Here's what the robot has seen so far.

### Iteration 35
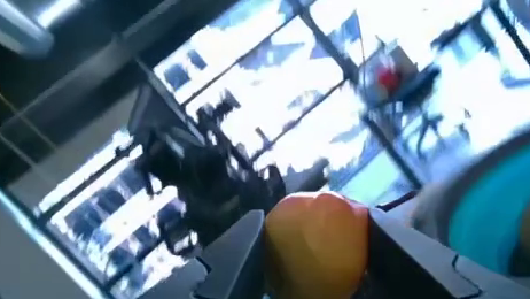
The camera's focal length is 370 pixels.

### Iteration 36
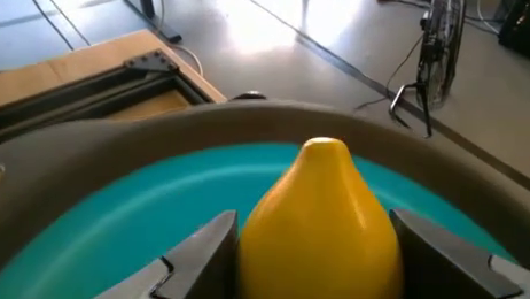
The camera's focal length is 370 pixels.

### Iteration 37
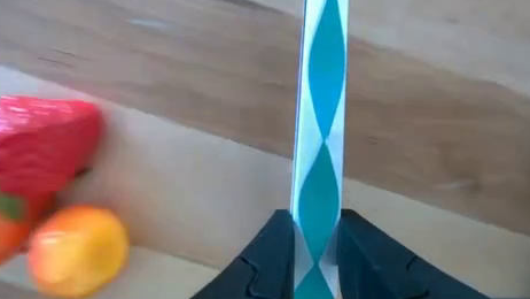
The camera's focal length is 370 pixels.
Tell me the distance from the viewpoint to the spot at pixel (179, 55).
Somewhere near 12 cm.

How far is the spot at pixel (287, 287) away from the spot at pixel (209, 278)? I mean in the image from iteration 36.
Around 2 cm, point to point.

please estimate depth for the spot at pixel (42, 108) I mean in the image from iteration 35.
Looks like 333 cm.

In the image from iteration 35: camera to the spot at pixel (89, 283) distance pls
I'd estimate 334 cm.

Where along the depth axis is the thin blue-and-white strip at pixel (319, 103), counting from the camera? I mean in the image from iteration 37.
Approximately 9 cm.

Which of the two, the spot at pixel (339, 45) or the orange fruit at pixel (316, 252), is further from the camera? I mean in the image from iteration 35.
The spot at pixel (339, 45) is further away.

